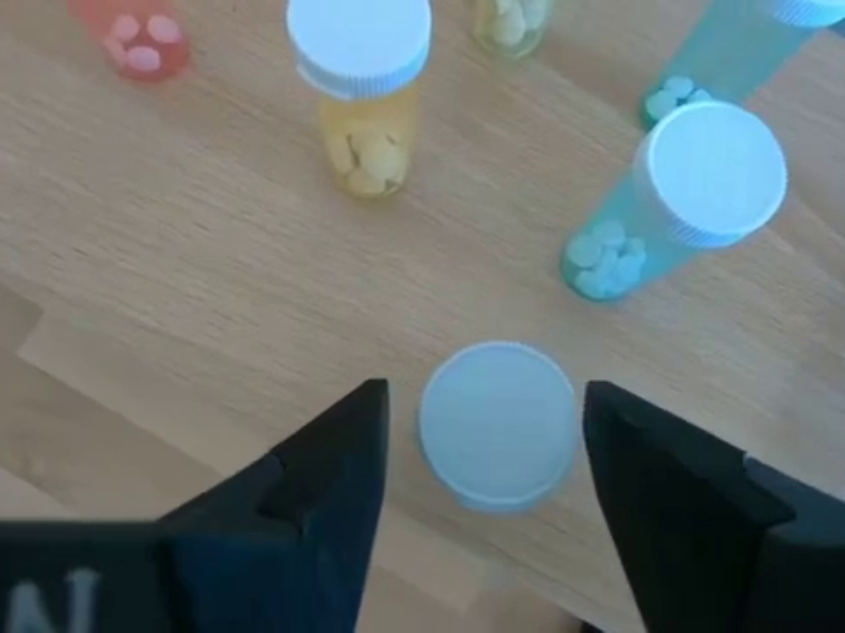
- move to the yellowish bottle @ (360, 37) in tool frame: Left 2.4 cm, up 6.7 cm, forward 1.9 cm
